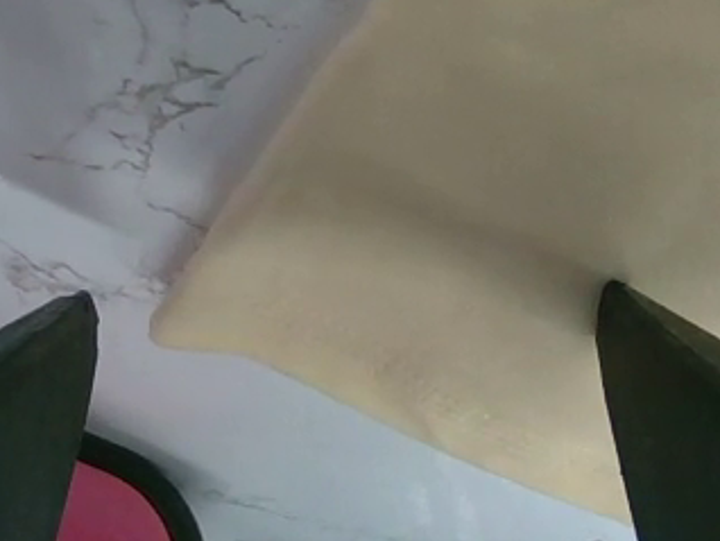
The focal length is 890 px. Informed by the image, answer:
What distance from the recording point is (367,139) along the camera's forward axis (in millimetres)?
136

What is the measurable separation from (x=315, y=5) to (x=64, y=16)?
0.131ft

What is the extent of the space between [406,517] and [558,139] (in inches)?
4.88

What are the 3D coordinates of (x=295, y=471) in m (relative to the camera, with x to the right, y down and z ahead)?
(-0.016, 0.048, 0.218)

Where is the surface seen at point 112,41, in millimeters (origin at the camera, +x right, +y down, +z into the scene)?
(-38, -35, 132)

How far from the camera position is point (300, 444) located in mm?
208

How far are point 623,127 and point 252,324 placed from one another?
85 millimetres

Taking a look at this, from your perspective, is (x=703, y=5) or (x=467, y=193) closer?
(x=703, y=5)

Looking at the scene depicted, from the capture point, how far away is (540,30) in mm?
116

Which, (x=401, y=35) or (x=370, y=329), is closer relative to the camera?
(x=401, y=35)

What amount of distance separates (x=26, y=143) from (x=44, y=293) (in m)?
0.043

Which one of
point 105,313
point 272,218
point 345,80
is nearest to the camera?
point 345,80

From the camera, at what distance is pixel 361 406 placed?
19.1 centimetres

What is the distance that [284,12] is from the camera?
12.2cm

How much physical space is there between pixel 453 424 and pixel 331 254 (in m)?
0.053

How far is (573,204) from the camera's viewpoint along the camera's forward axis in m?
0.137

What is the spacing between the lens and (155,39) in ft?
0.427

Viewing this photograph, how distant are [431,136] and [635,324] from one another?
0.041m

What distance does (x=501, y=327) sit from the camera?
162 mm

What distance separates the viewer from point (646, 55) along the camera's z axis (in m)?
0.115

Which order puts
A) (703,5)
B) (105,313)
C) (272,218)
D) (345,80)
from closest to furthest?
(703,5), (345,80), (272,218), (105,313)

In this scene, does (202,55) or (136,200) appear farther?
(136,200)

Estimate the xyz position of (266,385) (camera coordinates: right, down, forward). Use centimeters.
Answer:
(-2.0, 2.4, 19.3)
